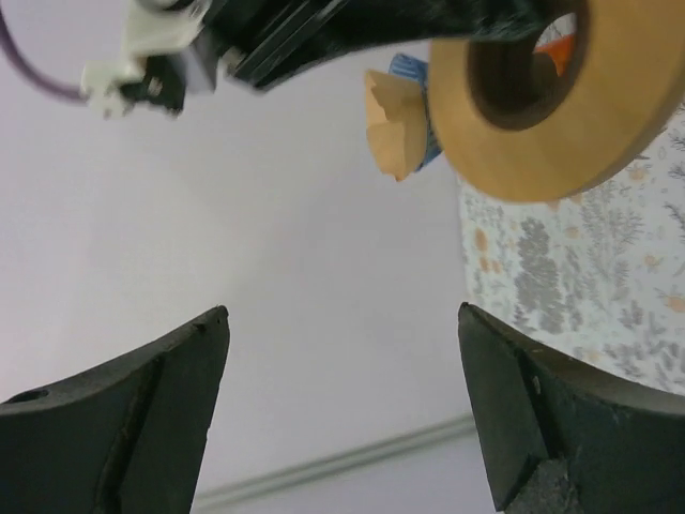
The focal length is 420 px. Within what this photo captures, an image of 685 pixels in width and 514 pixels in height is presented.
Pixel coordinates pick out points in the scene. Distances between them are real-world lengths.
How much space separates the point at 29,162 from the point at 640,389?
73.3 cm

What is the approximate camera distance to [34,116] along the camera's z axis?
57.1 cm

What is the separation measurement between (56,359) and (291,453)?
435mm

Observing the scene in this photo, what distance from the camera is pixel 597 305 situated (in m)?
0.45

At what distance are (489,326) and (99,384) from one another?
0.311 ft

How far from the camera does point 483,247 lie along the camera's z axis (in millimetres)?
680

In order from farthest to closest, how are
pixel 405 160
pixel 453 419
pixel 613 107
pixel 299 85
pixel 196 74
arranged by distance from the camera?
pixel 453 419 → pixel 299 85 → pixel 405 160 → pixel 196 74 → pixel 613 107

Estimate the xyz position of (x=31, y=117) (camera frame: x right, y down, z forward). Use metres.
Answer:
(-0.436, -0.194, 0.570)

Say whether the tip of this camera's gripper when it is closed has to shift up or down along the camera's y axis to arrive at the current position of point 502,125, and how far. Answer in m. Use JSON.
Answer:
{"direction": "up", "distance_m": 0.075}

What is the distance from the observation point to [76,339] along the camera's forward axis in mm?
659

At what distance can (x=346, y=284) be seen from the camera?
73.1 cm

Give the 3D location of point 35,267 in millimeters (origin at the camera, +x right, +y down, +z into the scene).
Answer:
(-468, 13, 621)

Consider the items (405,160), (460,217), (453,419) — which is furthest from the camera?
(453,419)

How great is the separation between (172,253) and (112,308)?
0.13 m

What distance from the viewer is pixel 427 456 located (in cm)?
79.6

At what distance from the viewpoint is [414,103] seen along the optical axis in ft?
1.01

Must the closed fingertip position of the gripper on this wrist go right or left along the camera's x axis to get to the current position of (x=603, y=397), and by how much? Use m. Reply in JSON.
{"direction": "right", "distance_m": 0.043}

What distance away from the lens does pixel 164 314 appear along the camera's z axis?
0.68 metres

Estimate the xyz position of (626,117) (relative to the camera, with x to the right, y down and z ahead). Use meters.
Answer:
(0.086, -0.044, 0.129)

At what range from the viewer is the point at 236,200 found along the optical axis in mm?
656

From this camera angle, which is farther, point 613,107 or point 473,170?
point 473,170

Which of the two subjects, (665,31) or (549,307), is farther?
(549,307)

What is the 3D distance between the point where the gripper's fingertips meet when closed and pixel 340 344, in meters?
0.62

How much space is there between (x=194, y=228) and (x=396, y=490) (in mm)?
564

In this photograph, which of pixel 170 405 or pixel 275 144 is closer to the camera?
pixel 170 405

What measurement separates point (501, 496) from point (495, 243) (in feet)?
1.86

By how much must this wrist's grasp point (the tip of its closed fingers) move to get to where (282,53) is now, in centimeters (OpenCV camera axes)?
(-2.3, -9.6, 0.6)
